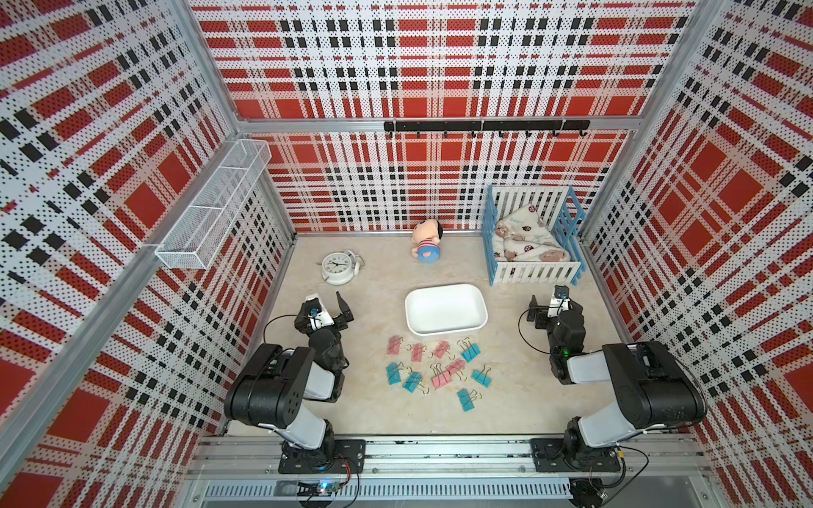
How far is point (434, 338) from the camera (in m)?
0.94
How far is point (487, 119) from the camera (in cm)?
90.7
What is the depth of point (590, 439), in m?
0.62
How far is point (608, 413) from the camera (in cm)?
56.1
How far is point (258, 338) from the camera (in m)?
1.00
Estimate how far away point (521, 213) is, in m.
1.15
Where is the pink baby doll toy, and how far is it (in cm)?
(427, 233), 113.1 cm
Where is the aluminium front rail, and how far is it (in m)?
(642, 456), 0.643 m
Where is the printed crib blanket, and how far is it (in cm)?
(523, 235), 119.1 cm
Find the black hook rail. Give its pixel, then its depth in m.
(389, 127), 0.899 m
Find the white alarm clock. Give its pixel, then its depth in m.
(338, 268), 1.073 m
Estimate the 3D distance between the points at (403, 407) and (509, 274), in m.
0.53
